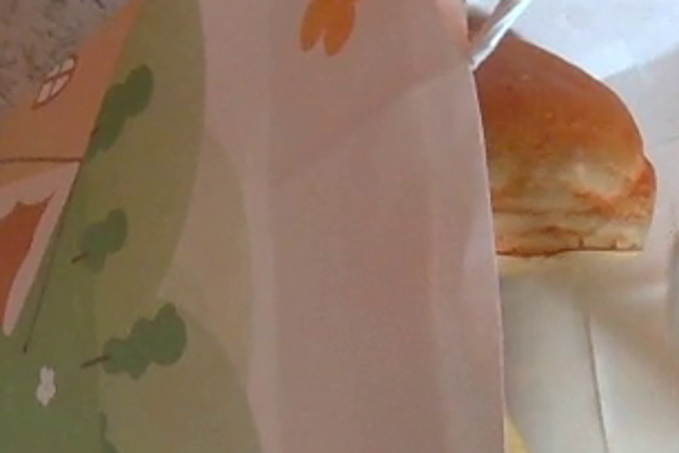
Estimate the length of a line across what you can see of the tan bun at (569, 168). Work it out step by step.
Real size ~ 4.0 cm
Edges: (556, 57), (580, 249)
Apparent size = sqrt((580 - 556)**2 + (249 - 57)**2) = 193 px
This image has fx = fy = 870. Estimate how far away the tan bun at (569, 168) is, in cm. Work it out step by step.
Distance = focal length * real size / apparent size = 870 * 4.0 / 193 = 18.0 cm
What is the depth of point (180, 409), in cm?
15.4
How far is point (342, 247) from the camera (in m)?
0.131
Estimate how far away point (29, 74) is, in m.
0.365
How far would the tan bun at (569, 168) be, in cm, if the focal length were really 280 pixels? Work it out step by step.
Distance = focal length * real size / apparent size = 280 * 4.0 / 193 = 5.8 cm
